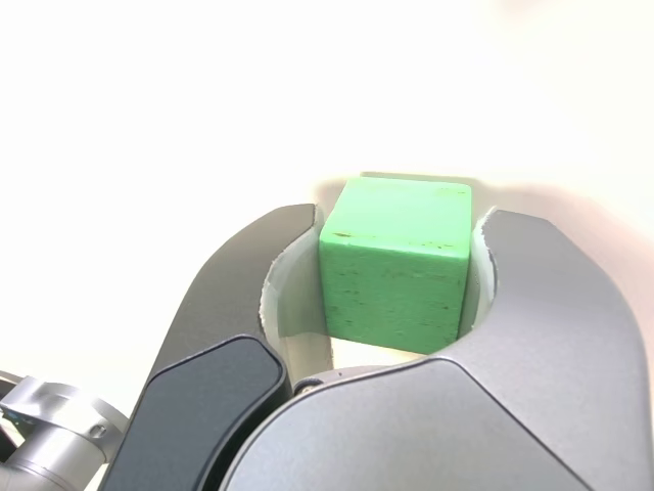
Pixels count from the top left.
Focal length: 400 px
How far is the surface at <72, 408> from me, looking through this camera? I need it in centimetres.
~33.0 centimetres

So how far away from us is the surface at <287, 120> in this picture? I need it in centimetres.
~13.9 centimetres

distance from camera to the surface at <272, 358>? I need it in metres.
~0.069 metres

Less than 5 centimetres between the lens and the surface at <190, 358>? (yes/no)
No

